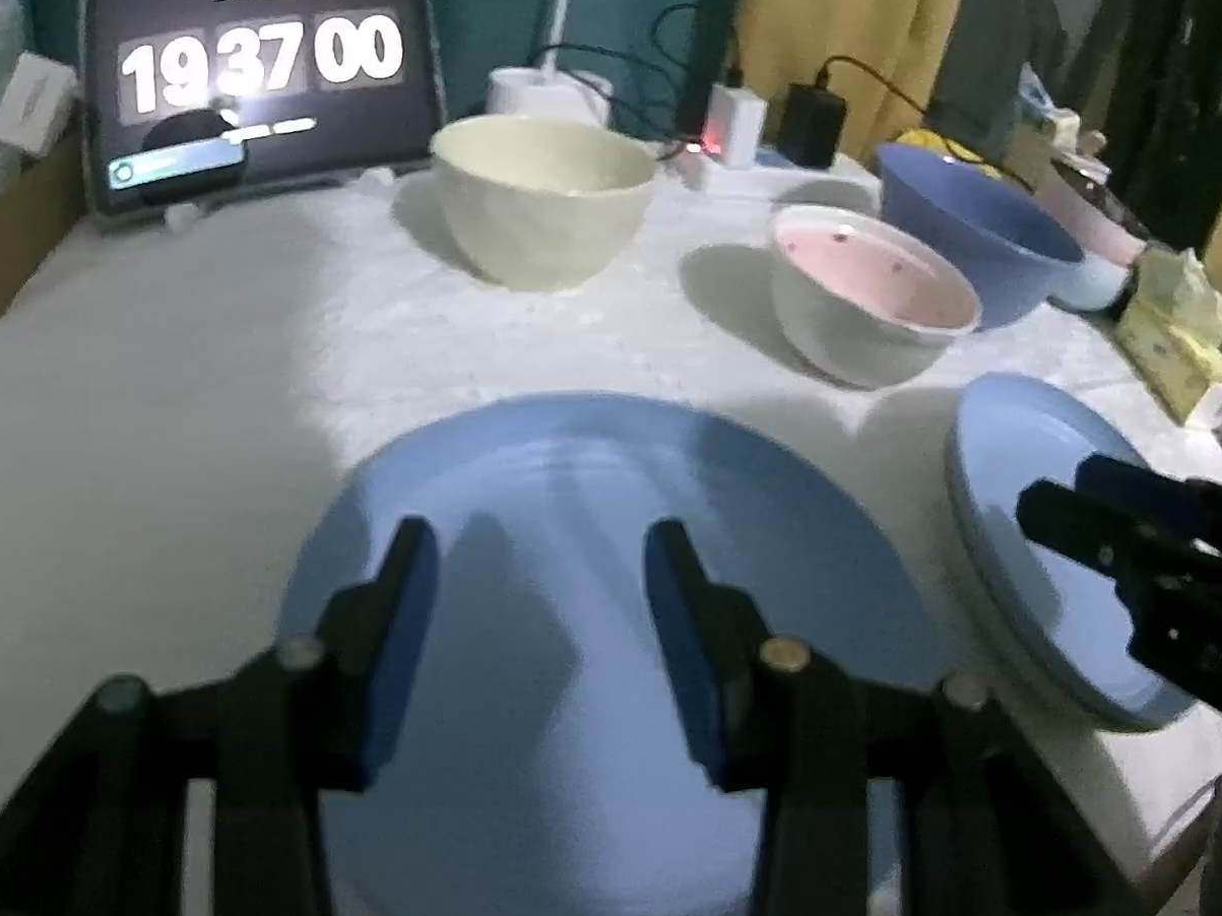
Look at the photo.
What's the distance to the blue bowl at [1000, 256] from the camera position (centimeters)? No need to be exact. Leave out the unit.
27
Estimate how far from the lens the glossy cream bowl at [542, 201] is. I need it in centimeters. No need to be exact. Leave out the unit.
27
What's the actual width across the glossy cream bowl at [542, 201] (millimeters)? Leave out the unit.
100
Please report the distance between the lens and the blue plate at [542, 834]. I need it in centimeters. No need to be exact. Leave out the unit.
13
